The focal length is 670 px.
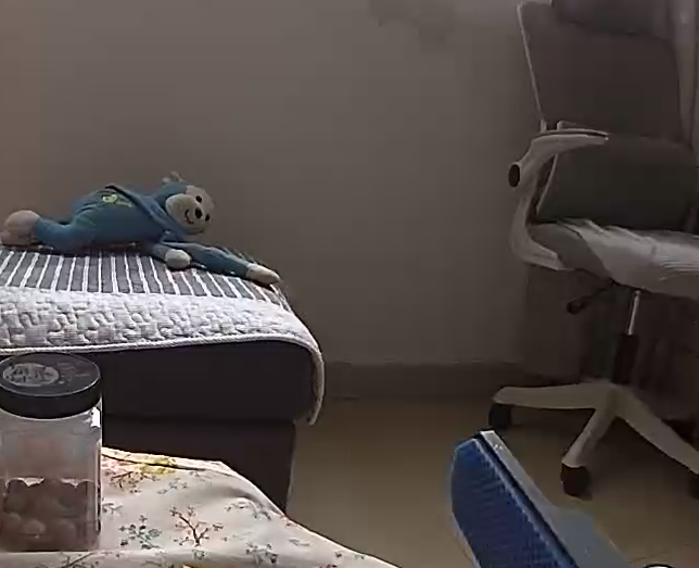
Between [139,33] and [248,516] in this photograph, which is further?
[139,33]

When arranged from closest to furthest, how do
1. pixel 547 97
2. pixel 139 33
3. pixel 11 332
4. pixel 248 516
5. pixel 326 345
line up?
pixel 248 516
pixel 11 332
pixel 139 33
pixel 547 97
pixel 326 345

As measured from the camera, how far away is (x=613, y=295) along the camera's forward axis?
155.0 cm

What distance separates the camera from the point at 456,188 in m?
1.61

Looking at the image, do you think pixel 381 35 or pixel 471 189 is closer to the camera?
pixel 381 35

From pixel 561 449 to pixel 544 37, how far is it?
36.84 inches

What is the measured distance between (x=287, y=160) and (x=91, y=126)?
431mm

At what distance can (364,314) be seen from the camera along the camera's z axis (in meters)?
1.61

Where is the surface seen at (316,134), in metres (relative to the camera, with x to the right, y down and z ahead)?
(-0.068, -0.330, 1.466)

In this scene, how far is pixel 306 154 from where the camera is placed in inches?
57.82

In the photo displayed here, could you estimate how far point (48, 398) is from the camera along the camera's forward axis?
47.4 centimetres

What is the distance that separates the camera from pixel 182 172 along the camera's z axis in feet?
4.55

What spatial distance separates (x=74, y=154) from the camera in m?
1.30

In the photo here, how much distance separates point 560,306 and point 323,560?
4.070 feet

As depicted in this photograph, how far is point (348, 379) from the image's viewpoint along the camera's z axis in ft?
5.34

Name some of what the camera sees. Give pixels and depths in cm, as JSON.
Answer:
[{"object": "low quilted bench", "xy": [109, 312], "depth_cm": 81.0}]

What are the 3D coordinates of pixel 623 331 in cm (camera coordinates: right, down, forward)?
(64.9, 11.2, 147.8)

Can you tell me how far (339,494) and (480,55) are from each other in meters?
1.05
